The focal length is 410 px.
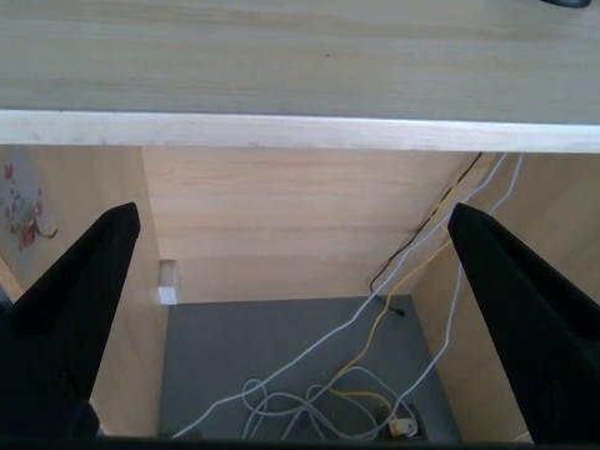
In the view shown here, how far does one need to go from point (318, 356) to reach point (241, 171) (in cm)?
55.8

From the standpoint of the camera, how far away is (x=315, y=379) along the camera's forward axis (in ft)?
3.51

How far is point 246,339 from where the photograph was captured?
1099 mm

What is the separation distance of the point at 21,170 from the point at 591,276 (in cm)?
81.3

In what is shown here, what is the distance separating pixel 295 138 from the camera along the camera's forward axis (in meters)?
0.22

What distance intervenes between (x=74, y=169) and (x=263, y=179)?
18.52 inches

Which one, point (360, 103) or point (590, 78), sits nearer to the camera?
point (360, 103)

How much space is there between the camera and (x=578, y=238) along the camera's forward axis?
2.430 feet

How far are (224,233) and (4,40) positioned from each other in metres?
0.74

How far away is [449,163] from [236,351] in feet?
2.25

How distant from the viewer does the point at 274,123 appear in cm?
21.2

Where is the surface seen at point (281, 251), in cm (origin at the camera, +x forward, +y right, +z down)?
(103.8, -5.1, 6.9)

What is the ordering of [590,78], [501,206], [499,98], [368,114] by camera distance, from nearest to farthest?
1. [368,114]
2. [499,98]
3. [590,78]
4. [501,206]

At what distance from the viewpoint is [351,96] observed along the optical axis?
0.748 ft

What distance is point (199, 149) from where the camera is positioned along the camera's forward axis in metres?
0.77

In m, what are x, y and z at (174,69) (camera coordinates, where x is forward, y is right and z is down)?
(0.224, -0.070, -0.085)

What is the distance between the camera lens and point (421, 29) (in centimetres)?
29.2

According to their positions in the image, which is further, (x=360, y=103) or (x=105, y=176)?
(x=105, y=176)

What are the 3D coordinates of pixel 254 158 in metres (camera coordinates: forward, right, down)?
(0.811, -0.093, -0.129)

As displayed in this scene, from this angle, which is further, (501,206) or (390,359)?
(390,359)

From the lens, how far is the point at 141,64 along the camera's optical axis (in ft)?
0.73

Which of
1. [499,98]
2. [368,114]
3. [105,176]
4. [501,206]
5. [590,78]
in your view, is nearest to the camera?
[368,114]

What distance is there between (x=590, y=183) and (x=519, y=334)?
74.6 cm
